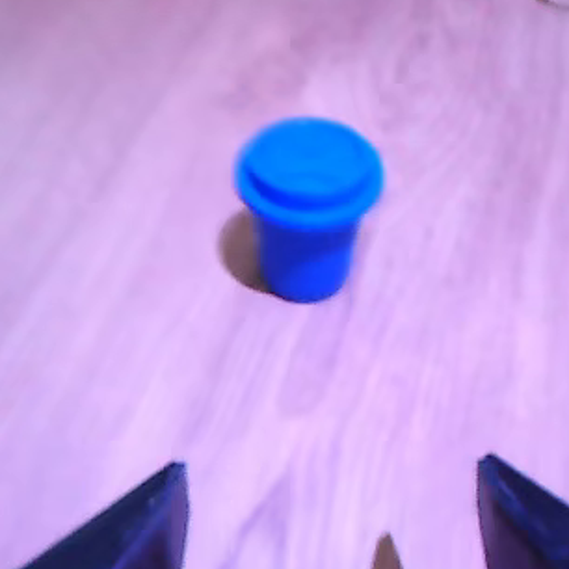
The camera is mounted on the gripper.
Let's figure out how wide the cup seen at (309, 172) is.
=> roughly 3.2 centimetres
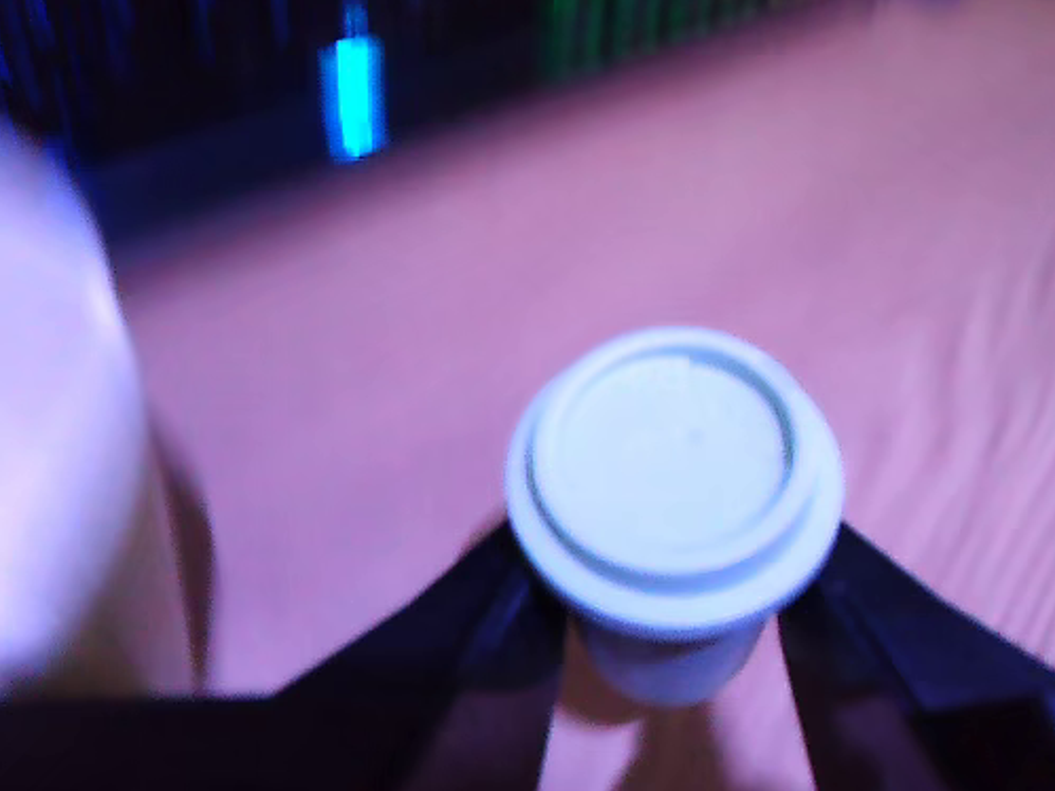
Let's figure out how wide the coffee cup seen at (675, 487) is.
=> roughly 3.3 centimetres
